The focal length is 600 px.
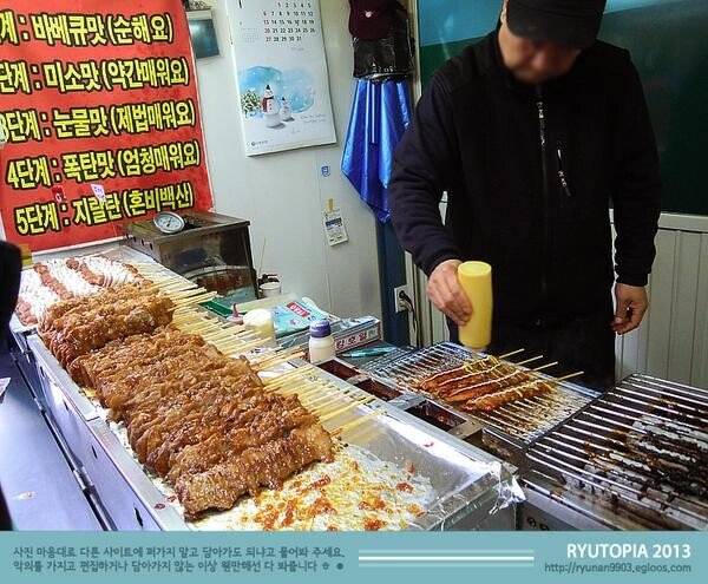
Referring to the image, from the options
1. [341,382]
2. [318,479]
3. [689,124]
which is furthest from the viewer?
[689,124]

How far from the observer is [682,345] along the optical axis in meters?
3.36

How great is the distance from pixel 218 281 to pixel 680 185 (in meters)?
2.58

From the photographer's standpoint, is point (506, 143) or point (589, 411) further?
point (506, 143)

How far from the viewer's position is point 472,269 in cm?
164

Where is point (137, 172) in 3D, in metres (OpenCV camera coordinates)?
(-1.34, -0.74, 3.70)

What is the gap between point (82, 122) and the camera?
11.4 feet

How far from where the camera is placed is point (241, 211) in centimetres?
421

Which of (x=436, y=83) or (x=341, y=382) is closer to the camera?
(x=341, y=382)

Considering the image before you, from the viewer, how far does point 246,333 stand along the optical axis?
2.26 meters

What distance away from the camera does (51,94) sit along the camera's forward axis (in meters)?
3.36

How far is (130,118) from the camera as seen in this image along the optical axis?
3.63 metres

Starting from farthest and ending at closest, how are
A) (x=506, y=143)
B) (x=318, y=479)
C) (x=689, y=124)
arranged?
(x=689, y=124)
(x=506, y=143)
(x=318, y=479)

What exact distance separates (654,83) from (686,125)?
0.29 m

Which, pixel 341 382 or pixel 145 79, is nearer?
pixel 341 382

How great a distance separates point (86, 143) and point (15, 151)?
37 cm

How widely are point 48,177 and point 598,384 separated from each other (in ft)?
10.1

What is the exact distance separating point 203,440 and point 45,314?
1313mm

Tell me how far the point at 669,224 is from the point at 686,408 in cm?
200

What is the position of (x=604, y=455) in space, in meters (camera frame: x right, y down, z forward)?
(0.58, 0.38, 1.39)

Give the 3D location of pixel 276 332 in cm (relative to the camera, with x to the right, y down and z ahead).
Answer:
(-40, 21, 306)

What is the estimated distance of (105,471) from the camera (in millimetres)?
1582

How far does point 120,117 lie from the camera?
3.60m
